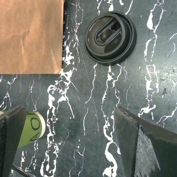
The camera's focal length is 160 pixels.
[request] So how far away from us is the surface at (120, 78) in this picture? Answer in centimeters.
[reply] 28.4 centimeters, roughly.
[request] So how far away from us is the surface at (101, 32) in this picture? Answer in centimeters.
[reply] 27.4 centimeters, roughly.
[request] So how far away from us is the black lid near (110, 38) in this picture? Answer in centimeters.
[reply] 26.3 centimeters, roughly.
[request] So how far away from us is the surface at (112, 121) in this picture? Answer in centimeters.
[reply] 28.7 centimeters, roughly.
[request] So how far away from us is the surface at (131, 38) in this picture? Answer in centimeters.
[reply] 26.0 centimeters, roughly.
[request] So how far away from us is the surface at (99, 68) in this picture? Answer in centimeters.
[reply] 30.2 centimeters, roughly.
